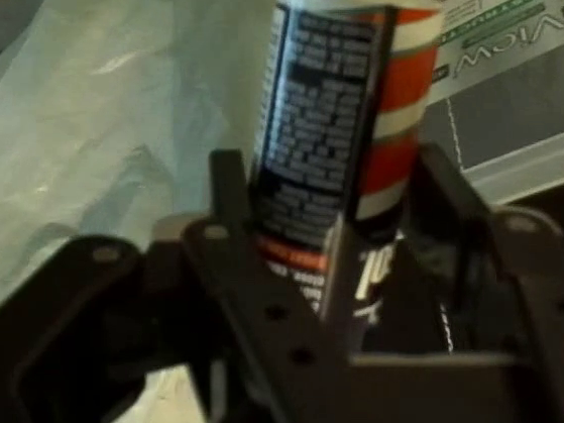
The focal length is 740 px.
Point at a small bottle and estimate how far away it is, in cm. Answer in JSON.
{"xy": [321, 89], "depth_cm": 14.2}
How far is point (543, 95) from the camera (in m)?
0.221
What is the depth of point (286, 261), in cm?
15.3
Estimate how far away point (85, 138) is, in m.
0.287
